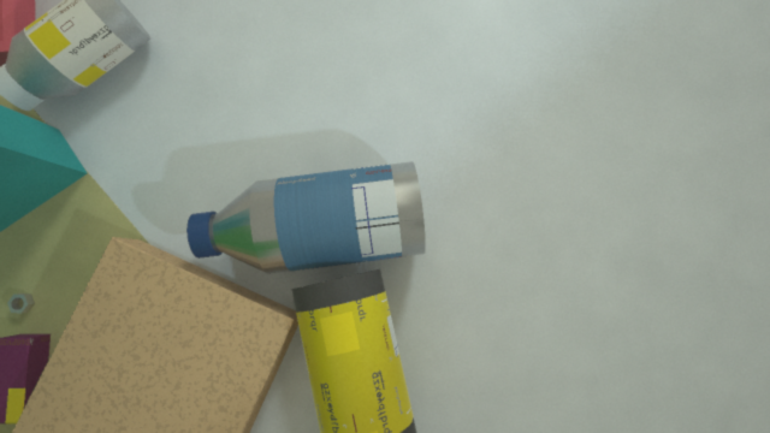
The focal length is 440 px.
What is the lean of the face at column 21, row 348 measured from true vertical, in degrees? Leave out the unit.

89

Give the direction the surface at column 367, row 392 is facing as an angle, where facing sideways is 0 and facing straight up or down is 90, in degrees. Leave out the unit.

76

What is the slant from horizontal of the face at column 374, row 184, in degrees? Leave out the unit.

28

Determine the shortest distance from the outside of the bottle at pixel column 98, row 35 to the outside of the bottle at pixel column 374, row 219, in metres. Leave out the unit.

0.130

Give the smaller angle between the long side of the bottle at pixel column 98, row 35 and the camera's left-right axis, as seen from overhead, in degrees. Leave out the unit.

39

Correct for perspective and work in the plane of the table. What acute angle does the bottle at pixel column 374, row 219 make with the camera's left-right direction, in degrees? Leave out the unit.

7

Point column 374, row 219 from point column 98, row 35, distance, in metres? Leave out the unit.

0.229

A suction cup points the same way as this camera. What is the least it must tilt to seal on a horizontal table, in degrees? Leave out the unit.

6

